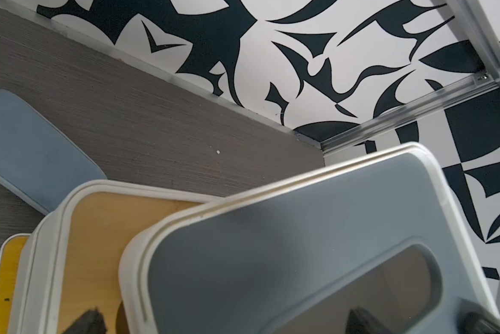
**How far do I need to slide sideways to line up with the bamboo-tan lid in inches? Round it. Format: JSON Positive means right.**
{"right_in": -2}

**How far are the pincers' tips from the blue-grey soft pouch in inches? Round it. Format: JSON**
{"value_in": 13}

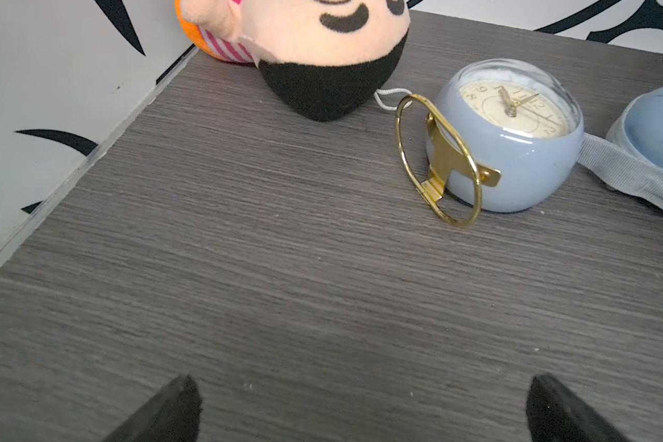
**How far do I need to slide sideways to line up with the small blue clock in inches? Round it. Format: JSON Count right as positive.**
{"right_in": 3}

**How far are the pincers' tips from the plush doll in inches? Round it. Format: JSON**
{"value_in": 7}

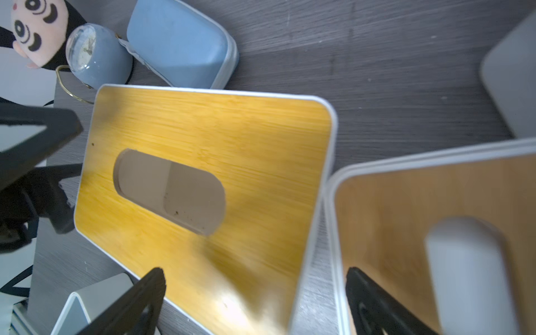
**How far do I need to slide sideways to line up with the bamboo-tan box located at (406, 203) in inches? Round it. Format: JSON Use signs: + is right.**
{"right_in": 3}

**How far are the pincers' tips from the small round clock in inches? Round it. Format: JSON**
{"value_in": 14}

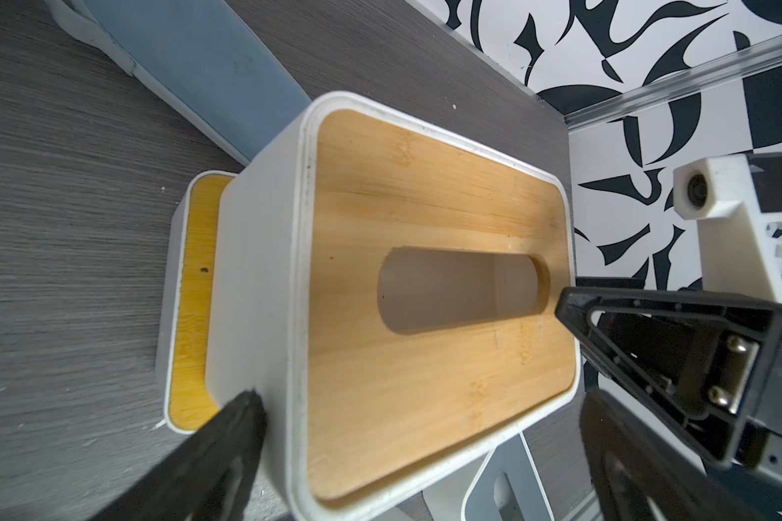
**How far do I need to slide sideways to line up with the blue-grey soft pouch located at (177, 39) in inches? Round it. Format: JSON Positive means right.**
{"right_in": -6}

